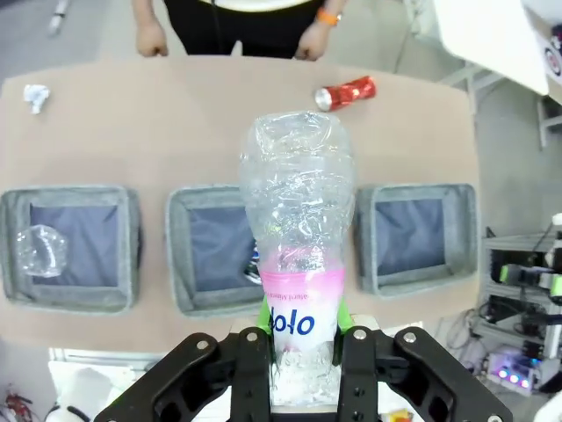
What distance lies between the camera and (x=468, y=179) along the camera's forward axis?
736mm

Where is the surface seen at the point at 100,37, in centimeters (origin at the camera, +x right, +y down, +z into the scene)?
(-100.1, -96.7, 132.9)

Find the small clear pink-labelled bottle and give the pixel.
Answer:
(299,202)

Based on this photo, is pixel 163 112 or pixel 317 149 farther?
pixel 163 112

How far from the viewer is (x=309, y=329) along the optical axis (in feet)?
0.360

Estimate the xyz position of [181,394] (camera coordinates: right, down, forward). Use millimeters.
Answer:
(-33, 57, 86)

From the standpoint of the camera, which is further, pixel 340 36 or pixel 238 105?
pixel 340 36

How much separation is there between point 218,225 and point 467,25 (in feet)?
3.197

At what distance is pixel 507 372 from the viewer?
1.775 meters

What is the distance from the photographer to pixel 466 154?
28.98 inches

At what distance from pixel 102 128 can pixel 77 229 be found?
202mm

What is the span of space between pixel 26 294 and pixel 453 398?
0.718m

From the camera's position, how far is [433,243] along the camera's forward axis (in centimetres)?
69.6

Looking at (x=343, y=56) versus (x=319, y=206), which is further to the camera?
(x=343, y=56)

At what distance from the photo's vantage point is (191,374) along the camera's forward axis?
0.299 feet

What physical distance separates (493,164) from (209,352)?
2395 millimetres

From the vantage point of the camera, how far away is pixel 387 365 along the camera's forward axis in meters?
0.102

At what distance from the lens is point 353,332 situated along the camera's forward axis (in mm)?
112
